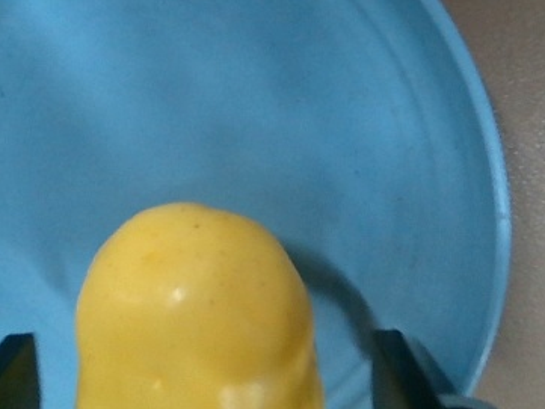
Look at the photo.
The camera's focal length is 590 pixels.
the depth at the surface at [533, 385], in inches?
About 6.5 inches.
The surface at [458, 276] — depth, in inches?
Approximately 6.0 inches.
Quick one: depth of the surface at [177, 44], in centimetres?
Around 15.7 centimetres.
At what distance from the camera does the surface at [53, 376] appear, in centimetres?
It's roughly 19.2 centimetres from the lens.
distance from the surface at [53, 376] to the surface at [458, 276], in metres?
That's roughly 0.130 metres.
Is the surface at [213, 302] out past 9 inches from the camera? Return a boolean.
False
